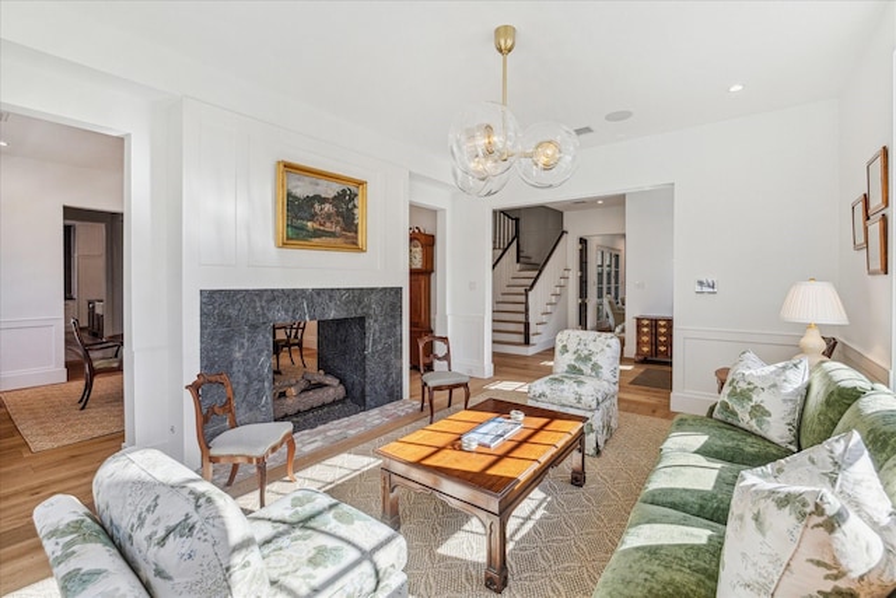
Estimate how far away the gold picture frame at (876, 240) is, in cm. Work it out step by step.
Edges: (877, 214), (877, 275)
Physical size ≈ 37.6 cm
Apparent size = 275 - 214 = 61 px
Focal length ≈ 420 px
Depth = focal length * physical size / apparent size = 420 * 37.6 / 61 = 258.9 cm
